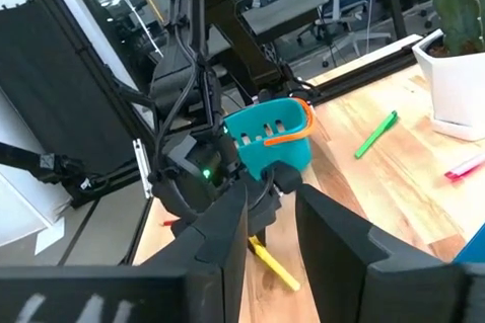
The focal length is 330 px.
Find the depth of the pink pen. I need it in m. Answer in a sentence.

Measured from the camera, the pink pen is 0.443 m away.

